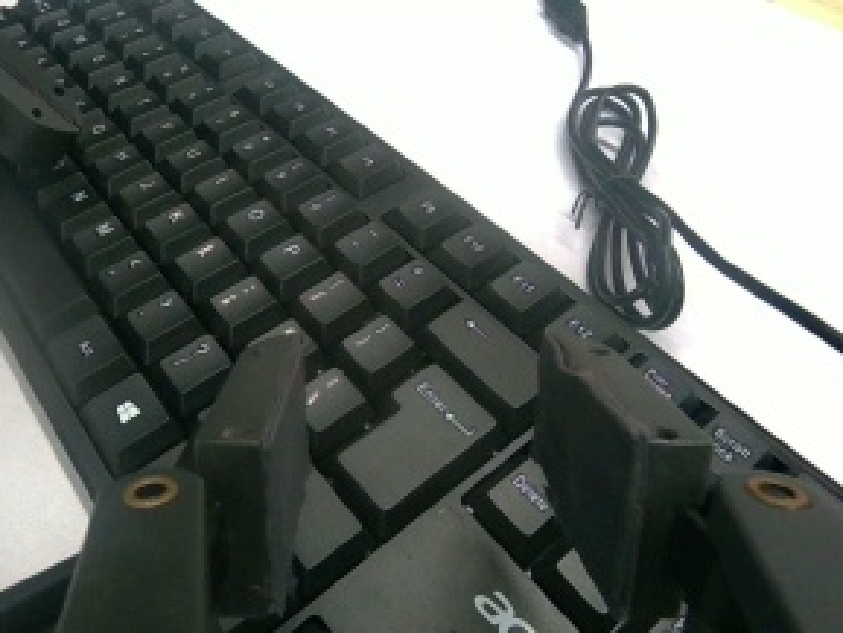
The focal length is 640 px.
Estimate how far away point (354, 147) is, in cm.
20.4
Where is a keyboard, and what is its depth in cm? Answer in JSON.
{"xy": [231, 226], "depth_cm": 18.2}
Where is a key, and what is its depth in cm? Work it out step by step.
Pixel: (406, 459)
Edges: (353, 493), (472, 399)
Span in pixels = √((472 - 353)² + (493 - 399)²) = 152 px
Actual span ≈ 3.4 cm
Distance from the camera = focal length × actual span / span in pixels = 640 × 3.4 / 152 = 14.3 cm
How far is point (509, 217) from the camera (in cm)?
21.6
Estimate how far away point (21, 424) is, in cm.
16.8
